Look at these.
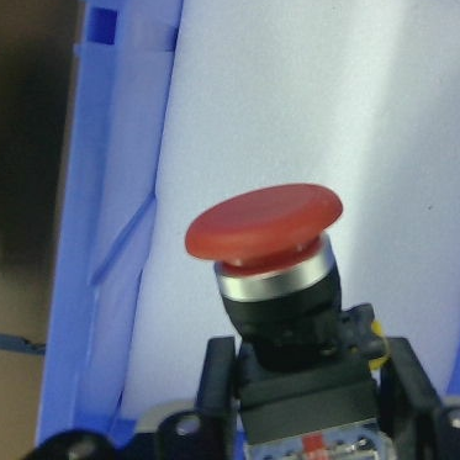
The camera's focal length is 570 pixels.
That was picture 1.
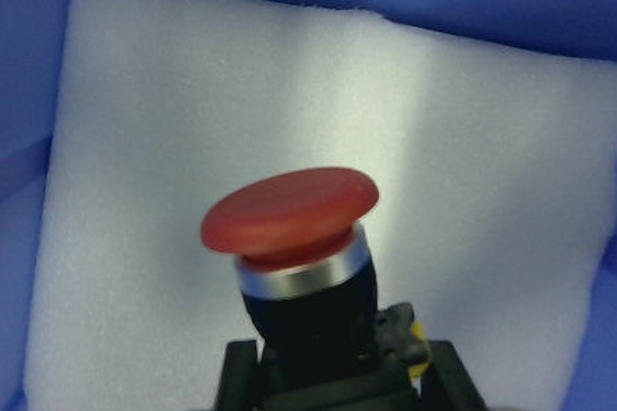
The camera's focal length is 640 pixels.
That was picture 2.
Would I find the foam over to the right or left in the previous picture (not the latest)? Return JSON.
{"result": "right"}

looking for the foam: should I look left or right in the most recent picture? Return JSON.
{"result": "left"}

